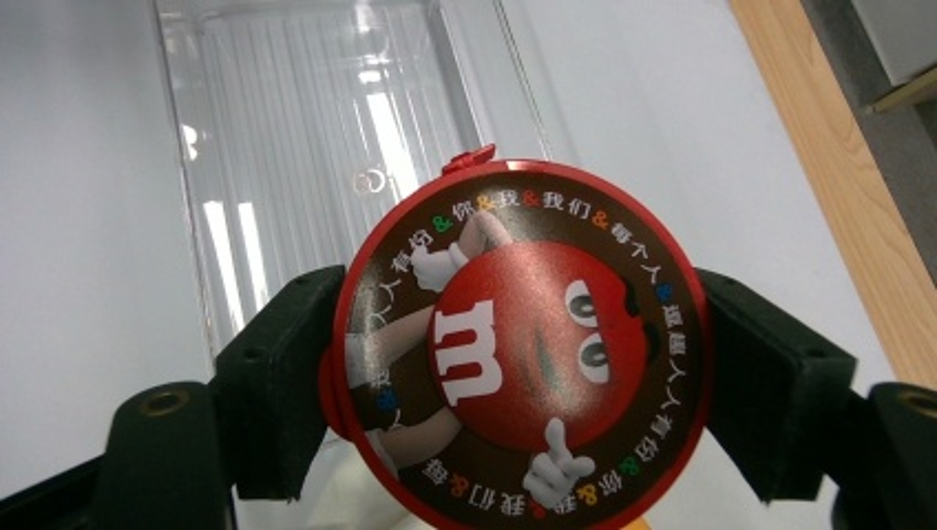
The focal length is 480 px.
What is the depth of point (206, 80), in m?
0.276
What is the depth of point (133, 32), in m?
0.275
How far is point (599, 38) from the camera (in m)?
0.335
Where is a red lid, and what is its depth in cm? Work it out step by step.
Position in the image: (522, 363)
Opposite edges: (334, 344), (708, 344)
Size in pixels = 708 - 334 = 374 px
Physical size: about 6.4 cm
Distance = focal length * physical size / size in pixels = 480 * 6.4 / 374 = 8.2 cm
